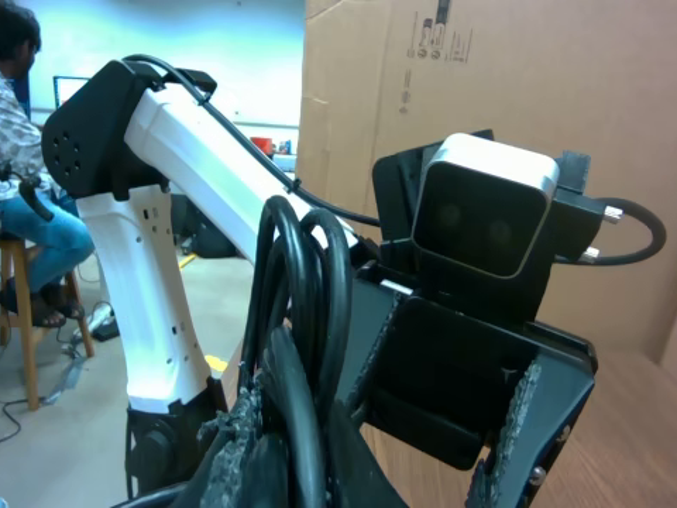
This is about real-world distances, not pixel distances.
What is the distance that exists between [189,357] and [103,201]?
0.155 meters

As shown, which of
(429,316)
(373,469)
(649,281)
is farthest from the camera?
(649,281)

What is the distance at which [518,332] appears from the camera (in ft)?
0.596

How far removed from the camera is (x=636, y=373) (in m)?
0.892

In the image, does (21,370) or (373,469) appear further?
(21,370)

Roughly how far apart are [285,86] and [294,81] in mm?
74

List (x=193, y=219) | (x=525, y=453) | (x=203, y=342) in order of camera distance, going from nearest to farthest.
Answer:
(x=525, y=453), (x=203, y=342), (x=193, y=219)

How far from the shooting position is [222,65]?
129.18 inches

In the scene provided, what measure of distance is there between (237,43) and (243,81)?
0.263 m

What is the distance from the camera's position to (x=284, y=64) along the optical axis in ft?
10.835

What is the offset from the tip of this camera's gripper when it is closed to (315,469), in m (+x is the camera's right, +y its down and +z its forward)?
(0.004, -0.004, -0.029)

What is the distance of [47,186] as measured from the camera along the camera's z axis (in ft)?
5.065

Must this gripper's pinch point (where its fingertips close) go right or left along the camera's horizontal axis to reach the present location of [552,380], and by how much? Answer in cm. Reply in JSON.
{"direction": "right", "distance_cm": 7.9}

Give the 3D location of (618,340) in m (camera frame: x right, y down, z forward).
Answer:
(0.570, 0.177, 0.975)

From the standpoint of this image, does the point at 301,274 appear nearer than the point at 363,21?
Yes

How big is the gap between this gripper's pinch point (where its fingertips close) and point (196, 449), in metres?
0.357

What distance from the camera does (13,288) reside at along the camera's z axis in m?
1.721

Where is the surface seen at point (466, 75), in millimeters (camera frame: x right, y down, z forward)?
(226, -319, 831)

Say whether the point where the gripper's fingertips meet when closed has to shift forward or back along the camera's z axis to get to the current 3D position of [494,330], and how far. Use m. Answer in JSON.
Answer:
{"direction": "forward", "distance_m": 0.086}

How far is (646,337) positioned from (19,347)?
241.3 centimetres

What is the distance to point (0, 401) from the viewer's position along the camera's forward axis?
1722mm

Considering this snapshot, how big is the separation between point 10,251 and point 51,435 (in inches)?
27.17

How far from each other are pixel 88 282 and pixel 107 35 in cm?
186.7

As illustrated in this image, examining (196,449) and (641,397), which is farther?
(641,397)

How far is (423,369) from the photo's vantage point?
0.645ft

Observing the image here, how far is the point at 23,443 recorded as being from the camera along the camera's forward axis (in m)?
1.544

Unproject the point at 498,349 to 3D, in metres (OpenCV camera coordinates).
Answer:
(0.062, 0.037, 0.182)
